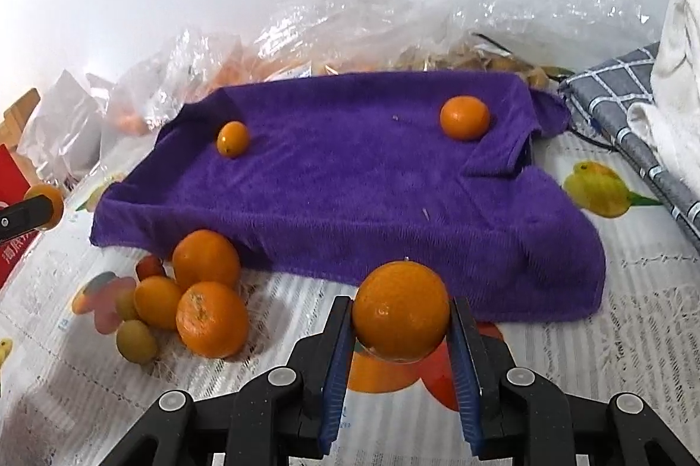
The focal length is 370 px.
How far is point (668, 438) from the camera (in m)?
0.05
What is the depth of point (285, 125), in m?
0.35
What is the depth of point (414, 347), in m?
0.10
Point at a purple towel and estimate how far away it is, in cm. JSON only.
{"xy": [349, 178], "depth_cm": 26.7}
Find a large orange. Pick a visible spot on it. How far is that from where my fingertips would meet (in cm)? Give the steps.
Where the fingertips would meet: at (403, 315), depth ≈ 12.9 cm
Large orange: at (401, 304), depth ≈ 10.2 cm
Ahead = object depth - fingertip depth = 10.2 - 12.9 = -2.7 cm
Right of the fingertips ≈ -0.1 cm
Down from the fingertips ≈ -1.1 cm
Distance = sqrt(ahead^2 + right^2 + down^2) = sqrt((-2.7)^2 + (-0.1)^2 + (-1.1)^2) = 2.9 cm
